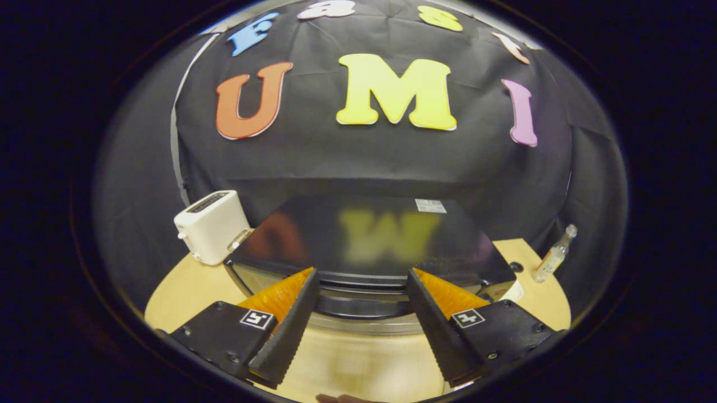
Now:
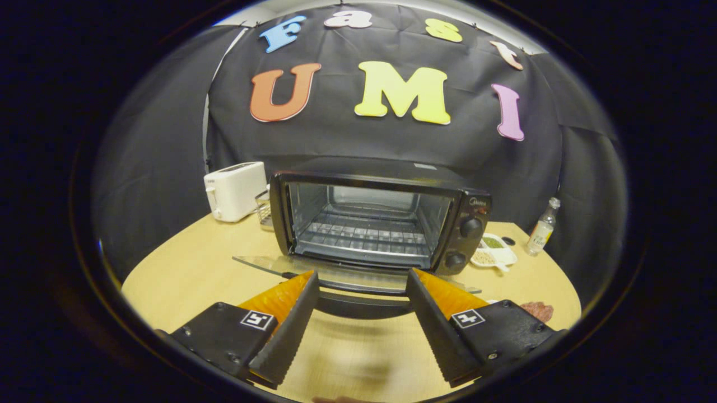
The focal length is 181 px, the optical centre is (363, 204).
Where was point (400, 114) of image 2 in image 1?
[394, 120]
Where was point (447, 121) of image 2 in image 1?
[452, 125]
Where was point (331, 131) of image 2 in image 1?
[309, 146]
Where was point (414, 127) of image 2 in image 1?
[412, 136]
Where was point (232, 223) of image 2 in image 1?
[215, 266]
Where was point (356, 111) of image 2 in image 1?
[339, 118]
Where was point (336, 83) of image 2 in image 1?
[312, 84]
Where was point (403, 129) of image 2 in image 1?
[399, 138]
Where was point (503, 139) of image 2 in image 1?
[516, 145]
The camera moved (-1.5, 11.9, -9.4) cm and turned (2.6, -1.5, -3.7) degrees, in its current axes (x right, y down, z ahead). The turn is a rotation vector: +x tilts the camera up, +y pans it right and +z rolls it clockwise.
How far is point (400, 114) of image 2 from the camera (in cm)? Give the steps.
Same point in image 1: (394, 120)
Lens distortion: too large to triangulate
Estimated depth ≈ 53.8 cm
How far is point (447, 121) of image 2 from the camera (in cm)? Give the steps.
Same point in image 1: (452, 125)
Lens distortion: too large to triangulate
Estimated depth ≈ 52.4 cm
